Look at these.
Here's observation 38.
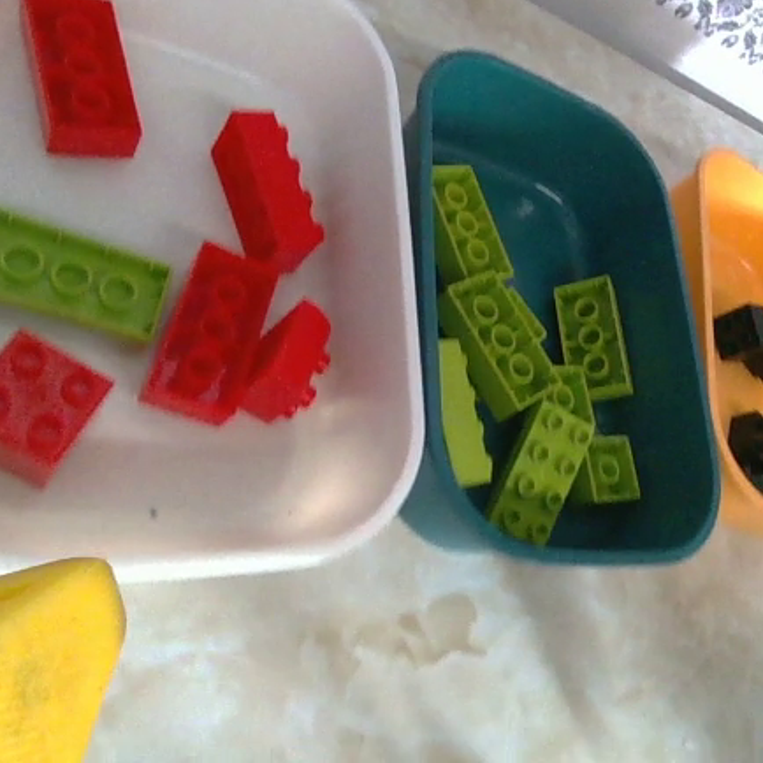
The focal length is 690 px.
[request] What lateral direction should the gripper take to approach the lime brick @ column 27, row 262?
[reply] left
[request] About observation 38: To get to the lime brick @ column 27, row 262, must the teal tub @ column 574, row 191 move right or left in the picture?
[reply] left
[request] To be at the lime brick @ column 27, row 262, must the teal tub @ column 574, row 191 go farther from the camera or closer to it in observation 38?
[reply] closer
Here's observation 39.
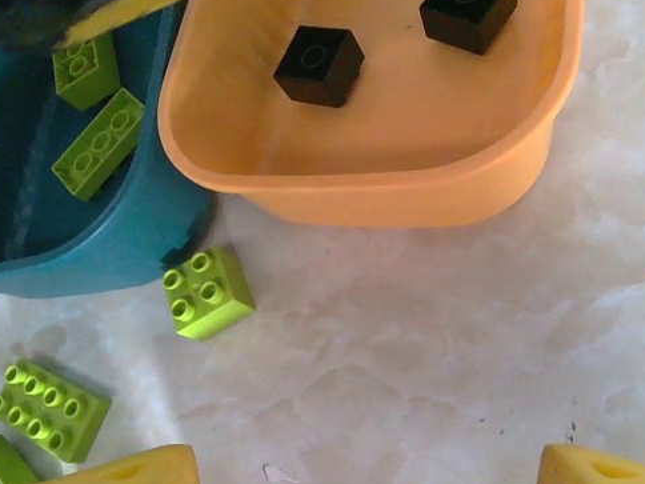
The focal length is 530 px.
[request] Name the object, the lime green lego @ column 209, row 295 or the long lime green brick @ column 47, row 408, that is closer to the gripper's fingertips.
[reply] the lime green lego
